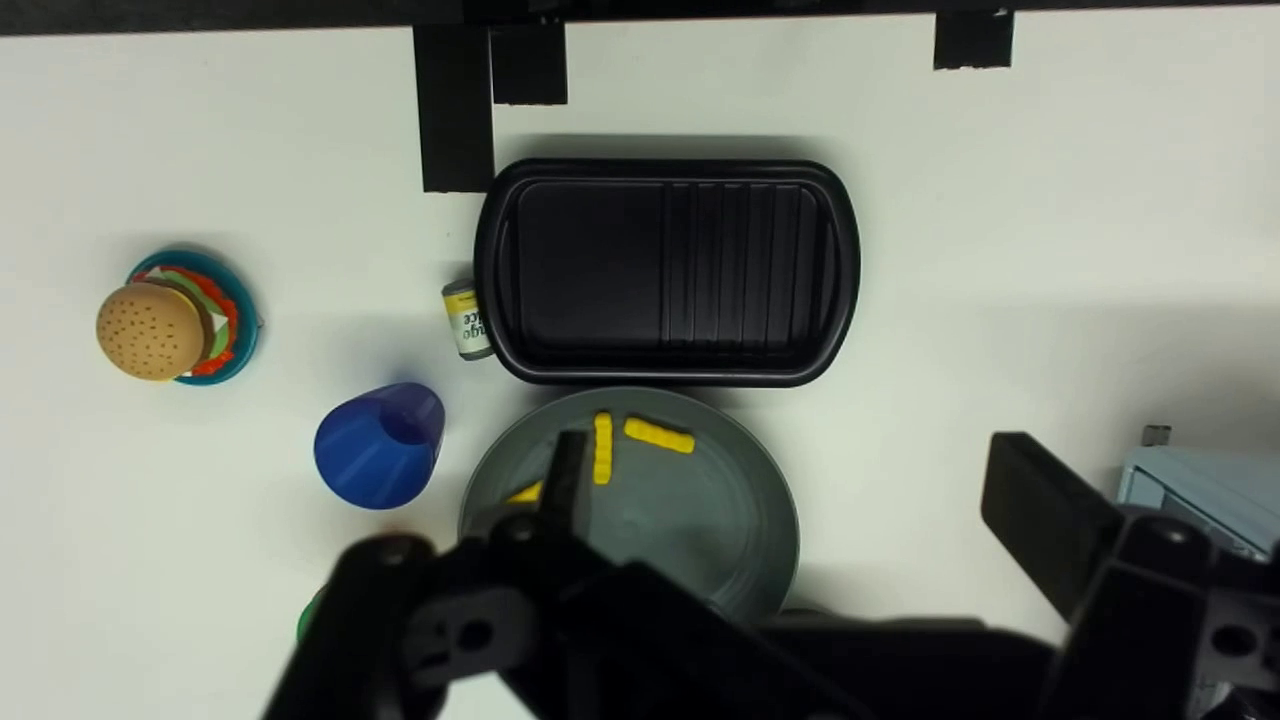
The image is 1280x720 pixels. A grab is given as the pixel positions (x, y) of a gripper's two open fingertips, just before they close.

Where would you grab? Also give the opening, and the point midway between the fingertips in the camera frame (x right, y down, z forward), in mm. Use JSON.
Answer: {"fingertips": [[341, 394], [437, 479]], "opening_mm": 90, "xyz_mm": [-182, 54, 526]}

